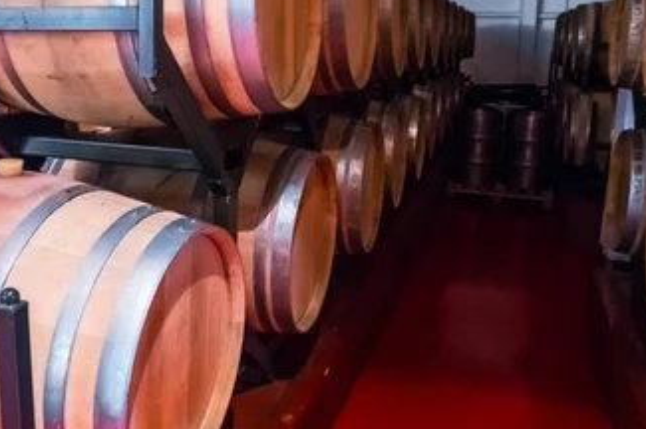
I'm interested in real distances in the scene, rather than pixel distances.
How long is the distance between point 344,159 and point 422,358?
114 cm

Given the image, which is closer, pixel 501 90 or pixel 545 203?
pixel 545 203

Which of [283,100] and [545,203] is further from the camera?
[545,203]

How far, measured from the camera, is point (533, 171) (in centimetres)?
669

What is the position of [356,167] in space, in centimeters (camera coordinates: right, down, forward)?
(14, -21, 310)

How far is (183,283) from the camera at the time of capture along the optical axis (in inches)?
61.1

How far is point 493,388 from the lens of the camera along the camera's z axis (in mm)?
3321

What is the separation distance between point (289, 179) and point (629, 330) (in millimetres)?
1738

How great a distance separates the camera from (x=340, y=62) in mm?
2673

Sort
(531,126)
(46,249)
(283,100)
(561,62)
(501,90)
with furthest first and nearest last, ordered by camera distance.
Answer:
1. (501,90)
2. (561,62)
3. (531,126)
4. (283,100)
5. (46,249)

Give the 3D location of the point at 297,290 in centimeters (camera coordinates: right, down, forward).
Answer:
(-9, 26, 243)

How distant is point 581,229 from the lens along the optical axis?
19.6ft

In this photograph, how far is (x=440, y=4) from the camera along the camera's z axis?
18.2ft

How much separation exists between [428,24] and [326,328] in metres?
2.72

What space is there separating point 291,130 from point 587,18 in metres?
4.52

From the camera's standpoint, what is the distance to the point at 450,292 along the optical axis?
4522 mm

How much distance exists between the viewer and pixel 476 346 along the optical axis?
3747 mm

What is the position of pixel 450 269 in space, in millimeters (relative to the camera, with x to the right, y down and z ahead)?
(868, 369, 4962)

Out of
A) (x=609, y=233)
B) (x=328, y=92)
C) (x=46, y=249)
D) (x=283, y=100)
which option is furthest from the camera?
(x=609, y=233)

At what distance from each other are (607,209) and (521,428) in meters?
1.32

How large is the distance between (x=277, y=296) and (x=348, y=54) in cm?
104

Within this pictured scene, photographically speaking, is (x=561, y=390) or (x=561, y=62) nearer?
(x=561, y=390)

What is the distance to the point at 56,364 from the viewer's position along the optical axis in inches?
50.7
